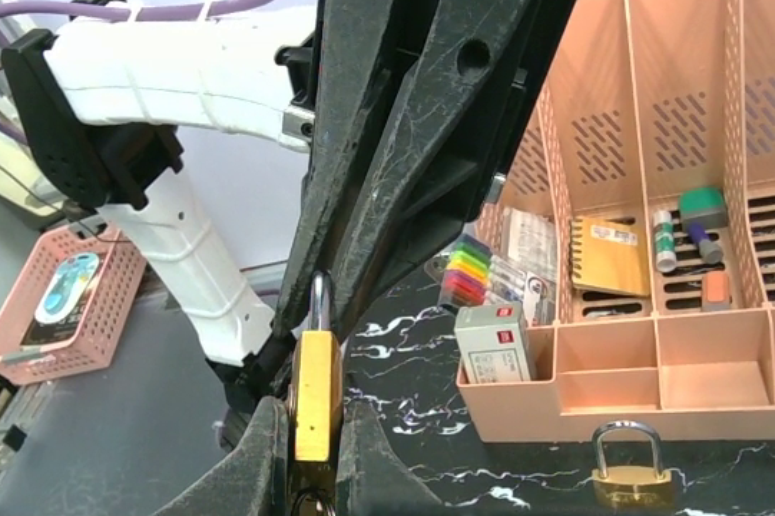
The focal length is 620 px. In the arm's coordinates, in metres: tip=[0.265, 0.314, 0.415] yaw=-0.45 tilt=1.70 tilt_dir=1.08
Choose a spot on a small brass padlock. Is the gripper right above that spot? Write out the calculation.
Small brass padlock: pixel (633, 488)
Where the gripper would land: (322, 413)
Offset right in the image ≈ 0.107 m
Offset up in the image ≈ 0.174 m (measured parallel to the ground, though from here the point appears below the landing spot)
Image right, in the arm's axes = (cos(yaw), sin(yaw)) = (cos(-0.45), sin(-0.45)) = (0.900, -0.435)
Image up, in the arm's axes = (-sin(yaw), cos(yaw)) = (0.435, 0.900)
Move = offset right * image right + offset up * image up = 0.107 * (0.900, -0.435) + 0.174 * (0.435, 0.900) = (0.172, 0.110) m
Target = tip + move = (0.265, 0.314) + (0.172, 0.110) = (0.437, 0.424) m
Distance to move = sqrt(0.172^2 + 0.110^2) = 0.204 m
Lined up (within 0.02 m)? 0.204 >= 0.02, so no
